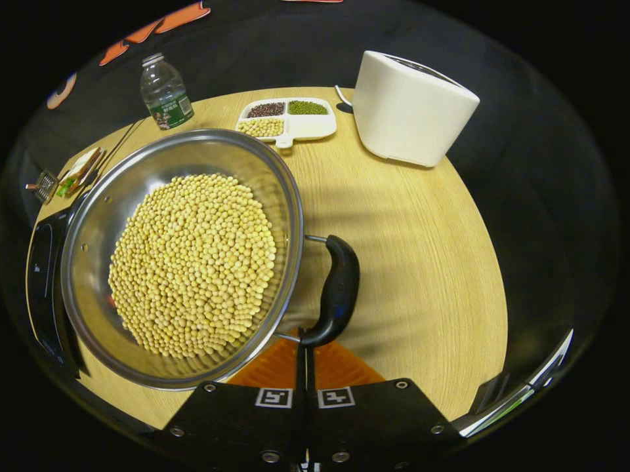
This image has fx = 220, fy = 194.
Taking depth into account, the spot at (217, 358) and the spot at (230, 207) are 6.4 inches apart.
The distance between the lens and the spot at (217, 358) is 4.9 inches.
The spot at (276, 360) and the spot at (408, 126) differ in depth, and the closer of them is the spot at (276, 360).
The image puts the spot at (230, 207) at a depth of 7.9 inches.
The distance of the spot at (276, 360) from the spot at (312, 243) is about 4.9 inches.
The estimated depth of the spot at (409, 133) from the camera is 7.9 inches.
The spot at (323, 86) is at a depth of 16.1 inches.
The camera is separated from the spot at (312, 243) by 7.8 inches.
